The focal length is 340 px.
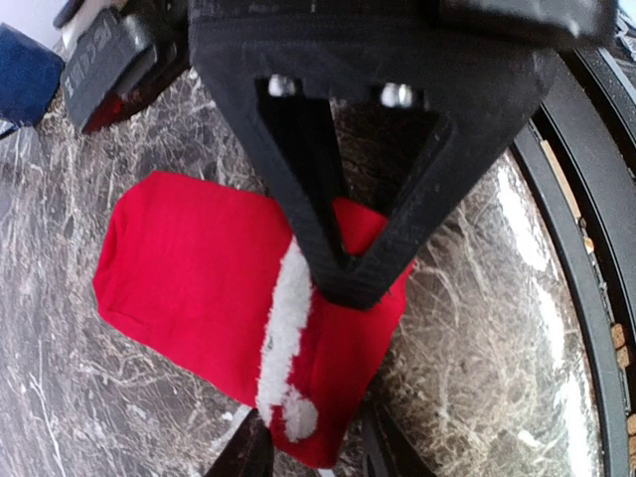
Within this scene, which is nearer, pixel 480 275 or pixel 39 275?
pixel 480 275

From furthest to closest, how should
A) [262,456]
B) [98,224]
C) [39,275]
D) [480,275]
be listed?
[39,275], [98,224], [480,275], [262,456]

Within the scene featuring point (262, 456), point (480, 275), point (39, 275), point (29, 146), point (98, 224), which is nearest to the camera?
point (262, 456)

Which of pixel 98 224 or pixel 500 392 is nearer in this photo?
pixel 500 392

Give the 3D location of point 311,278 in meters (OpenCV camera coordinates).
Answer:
(0.000, 0.011, 0.097)

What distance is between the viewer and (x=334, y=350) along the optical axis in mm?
96

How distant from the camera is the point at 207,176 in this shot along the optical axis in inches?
5.75

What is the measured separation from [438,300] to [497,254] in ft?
0.079

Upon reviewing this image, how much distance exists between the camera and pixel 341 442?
9.6cm

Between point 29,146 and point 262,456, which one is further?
point 29,146

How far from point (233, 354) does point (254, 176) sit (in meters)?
0.071

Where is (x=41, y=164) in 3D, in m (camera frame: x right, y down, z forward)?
(-0.238, -0.067, 0.232)

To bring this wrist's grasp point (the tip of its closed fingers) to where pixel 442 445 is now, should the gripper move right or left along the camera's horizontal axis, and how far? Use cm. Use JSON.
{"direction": "right", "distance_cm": 4.2}

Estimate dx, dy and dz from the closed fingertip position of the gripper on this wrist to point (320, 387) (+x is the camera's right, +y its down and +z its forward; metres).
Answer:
(0.001, -0.008, 0.005)

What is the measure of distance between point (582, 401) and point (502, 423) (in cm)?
2.9

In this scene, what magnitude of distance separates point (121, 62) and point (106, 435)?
19.6 centimetres

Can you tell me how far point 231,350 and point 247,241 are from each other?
0.138 feet

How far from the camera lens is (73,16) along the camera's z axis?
66 millimetres

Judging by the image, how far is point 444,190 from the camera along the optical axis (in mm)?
61

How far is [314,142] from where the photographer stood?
0.086 meters

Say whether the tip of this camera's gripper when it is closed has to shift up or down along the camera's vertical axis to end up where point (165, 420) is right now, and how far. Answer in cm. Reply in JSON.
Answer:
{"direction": "down", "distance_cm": 3.5}

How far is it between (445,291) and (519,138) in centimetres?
5.8

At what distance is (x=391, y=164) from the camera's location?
0.377ft

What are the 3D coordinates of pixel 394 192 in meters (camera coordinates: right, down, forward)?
(0.029, -0.016, 0.113)

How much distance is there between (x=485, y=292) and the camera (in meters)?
0.097

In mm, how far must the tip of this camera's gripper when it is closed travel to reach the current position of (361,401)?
23

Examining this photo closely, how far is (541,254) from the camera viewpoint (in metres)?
0.091
